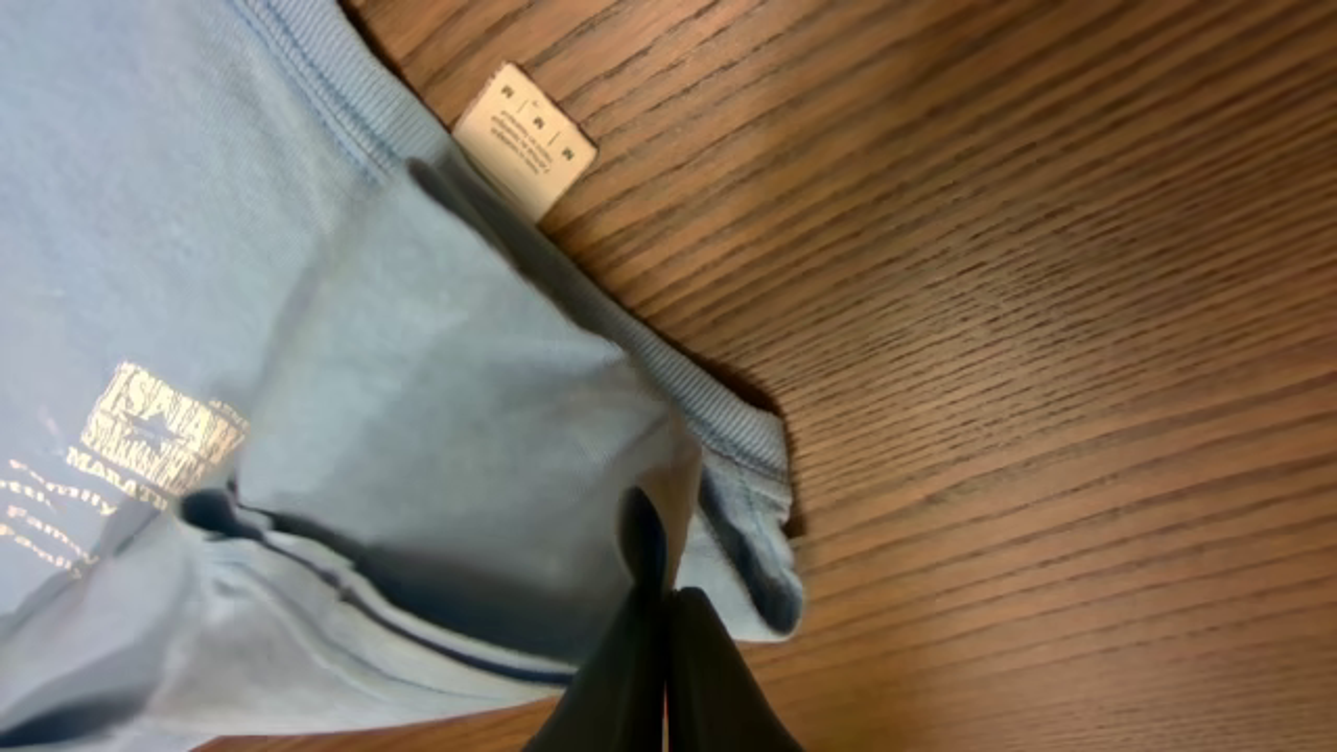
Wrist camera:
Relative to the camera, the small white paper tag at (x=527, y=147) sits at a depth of 15 cm.
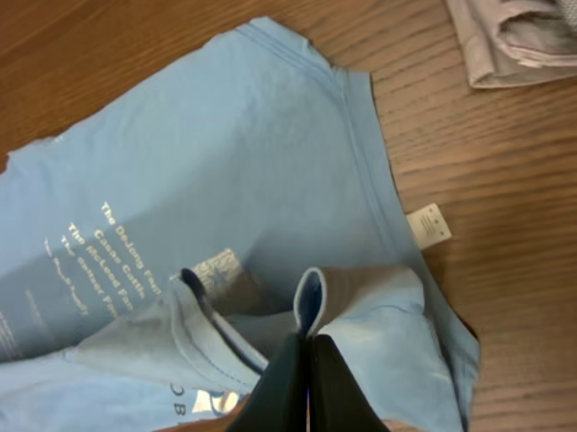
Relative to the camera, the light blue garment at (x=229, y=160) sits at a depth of 32 cm.
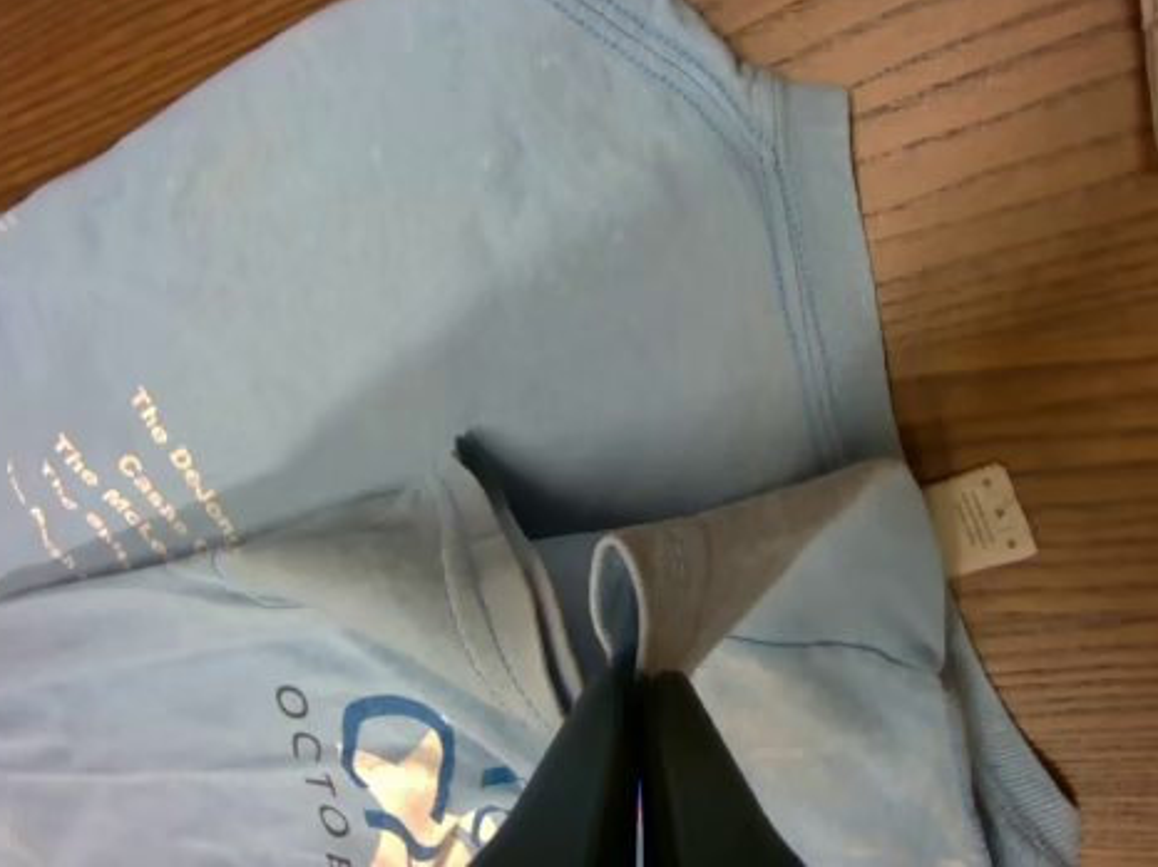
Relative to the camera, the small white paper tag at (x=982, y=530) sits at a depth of 21 cm.
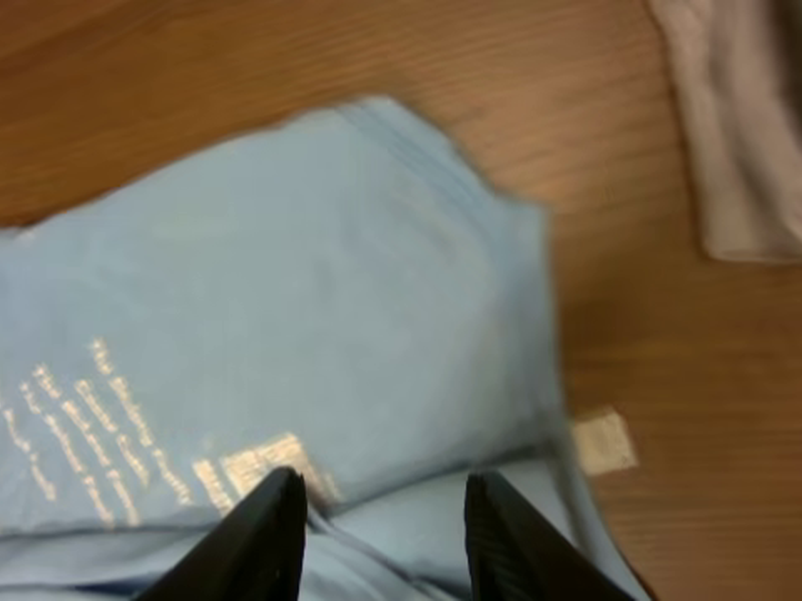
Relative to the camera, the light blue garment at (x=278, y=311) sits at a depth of 29 cm.
